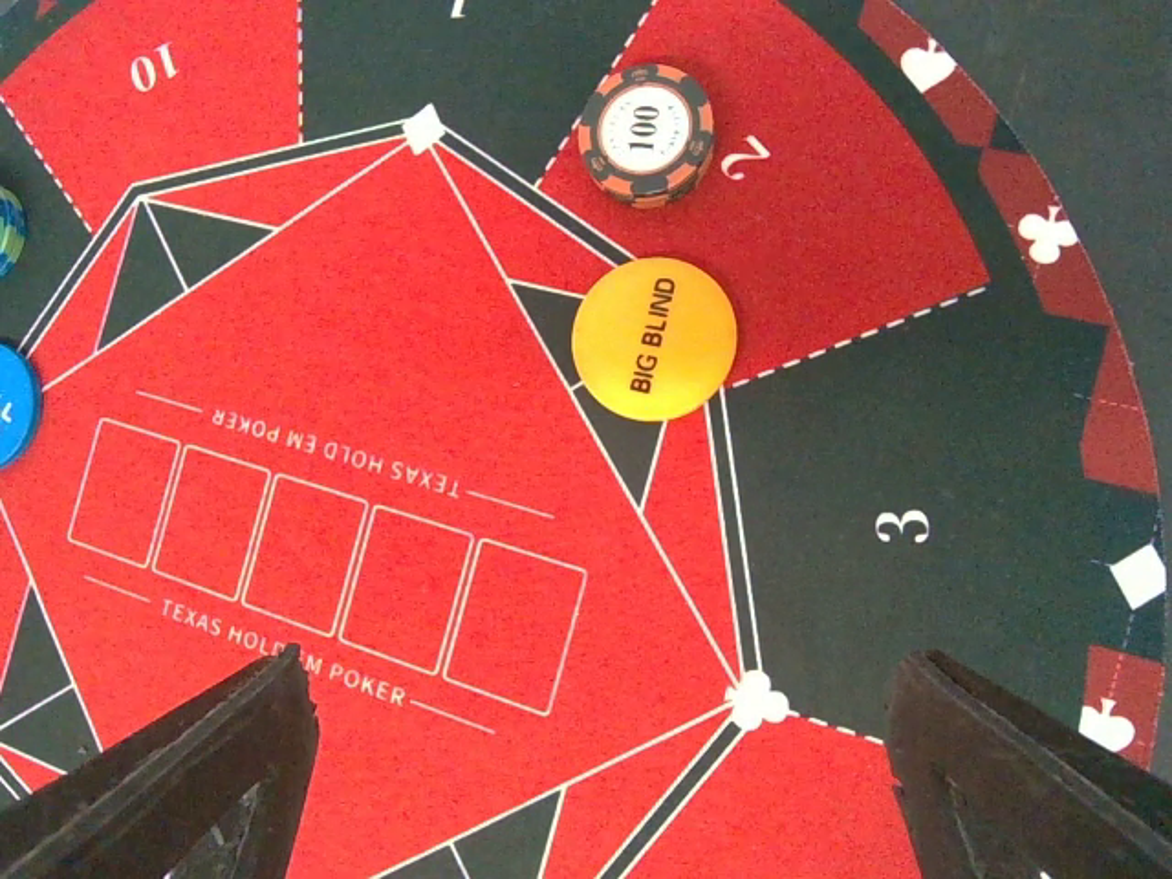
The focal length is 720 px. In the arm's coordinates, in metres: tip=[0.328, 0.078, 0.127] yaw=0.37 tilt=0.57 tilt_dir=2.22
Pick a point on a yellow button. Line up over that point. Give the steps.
Yellow button: at (656, 321)
Where the gripper would land: (666, 591)
Error right in the image: about -0.001 m
Error up in the image: about 0.079 m
Image right, in the arm's axes = (cos(yaw), sin(yaw)) = (cos(0.37), sin(0.37)) = (0.932, 0.362)
Image up, in the arm's axes = (-sin(yaw), cos(yaw)) = (-0.362, 0.932)
Move = error right * image right + error up * image up = -0.001 * (0.932, 0.362) + 0.079 * (-0.362, 0.932) = (-0.030, 0.073) m
New position = tip + move = (0.328, 0.078) + (-0.030, 0.073) = (0.298, 0.151) m
Length of the move = sqrt((-0.030)^2 + 0.073^2) = 0.079 m
Lined up before the move (within 0.02 m)? 0.079 >= 0.02, so no
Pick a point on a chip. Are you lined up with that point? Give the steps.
Chip: at (645, 132)
Where the gripper would land: (666, 591)
Error right in the image: about -0.002 m
Error up in the image: about 0.133 m
Image right, in the arm's axes = (cos(yaw), sin(yaw)) = (cos(0.37), sin(0.37)) = (0.932, 0.362)
Image up, in the arm's axes = (-sin(yaw), cos(yaw)) = (-0.362, 0.932)
Move = error right * image right + error up * image up = -0.002 * (0.932, 0.362) + 0.133 * (-0.362, 0.932) = (-0.050, 0.123) m
New position = tip + move = (0.328, 0.078) + (-0.050, 0.123) = (0.278, 0.201) m
Length of the move = sqrt((-0.050)^2 + 0.123^2) = 0.133 m
Lined up (within 0.02 m)? 0.133 >= 0.02, so no
